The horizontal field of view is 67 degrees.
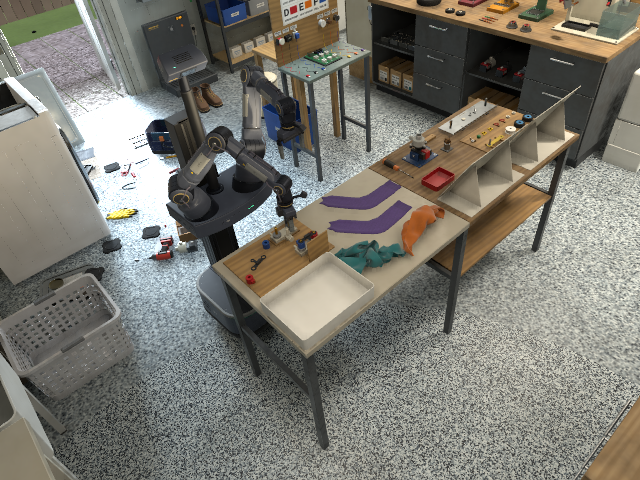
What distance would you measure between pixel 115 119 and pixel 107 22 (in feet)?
3.048

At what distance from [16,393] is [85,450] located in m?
0.745

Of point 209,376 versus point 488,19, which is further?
point 488,19

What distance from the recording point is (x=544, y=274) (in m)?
2.994

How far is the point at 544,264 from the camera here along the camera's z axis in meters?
3.053

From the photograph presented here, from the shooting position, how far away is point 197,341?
2.860 meters

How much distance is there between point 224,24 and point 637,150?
4070mm

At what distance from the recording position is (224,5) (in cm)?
545.7

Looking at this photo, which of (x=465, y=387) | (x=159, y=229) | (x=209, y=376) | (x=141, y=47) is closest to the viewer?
(x=465, y=387)

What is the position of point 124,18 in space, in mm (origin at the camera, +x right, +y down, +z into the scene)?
(-1964, -2225, 4885)

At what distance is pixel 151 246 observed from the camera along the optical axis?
3503 millimetres

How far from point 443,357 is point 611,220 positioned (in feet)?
5.377

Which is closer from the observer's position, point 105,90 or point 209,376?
point 209,376

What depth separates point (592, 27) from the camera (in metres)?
3.369

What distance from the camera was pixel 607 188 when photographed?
3521 mm

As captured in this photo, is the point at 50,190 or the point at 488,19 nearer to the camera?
the point at 50,190

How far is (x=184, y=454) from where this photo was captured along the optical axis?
2.377 meters

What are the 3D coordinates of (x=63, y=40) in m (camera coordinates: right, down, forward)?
(-3.581, -2.785, 6.790)

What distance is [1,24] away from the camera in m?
7.424

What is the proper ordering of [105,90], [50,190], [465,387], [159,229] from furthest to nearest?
[105,90], [159,229], [50,190], [465,387]

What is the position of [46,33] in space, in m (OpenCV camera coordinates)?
(-3.980, -3.005, 7.078)

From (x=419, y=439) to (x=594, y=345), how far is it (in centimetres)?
110.6

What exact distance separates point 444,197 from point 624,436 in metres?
1.202
